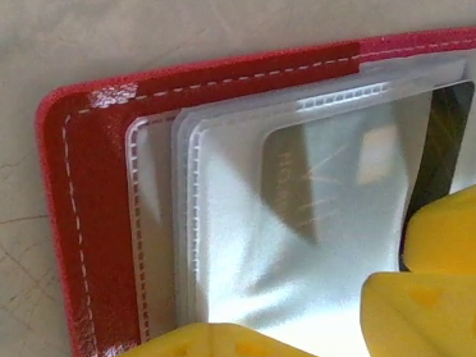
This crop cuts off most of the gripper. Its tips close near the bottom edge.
Question: What is the red card holder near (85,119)'s position relative to the fingertips, in the tool frame?
[A] left by 1 inch, up by 2 inches and forward by 0 inches
[B] left by 1 inch, down by 2 inches and forward by 0 inches
Answer: A

